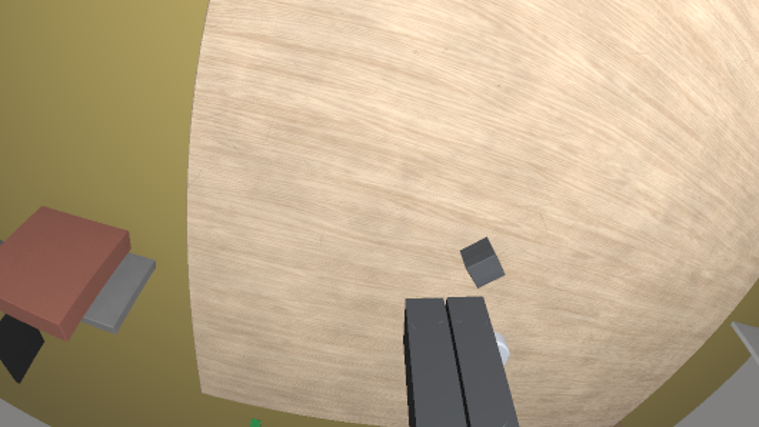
Determine whether the block is within 40 centimeters of the end-effector fingertips. (Y/N)
=> Y.
How far must the arm move sideways so the gripper is aligned with pixel (378,150)? Tell me briefly.
=> It comes to 2 centimeters to the left.
How big is the sideways gap from the hand to pixel (492,17), and which way? Tell me briefly.
=> Maybe 7 centimeters to the right.
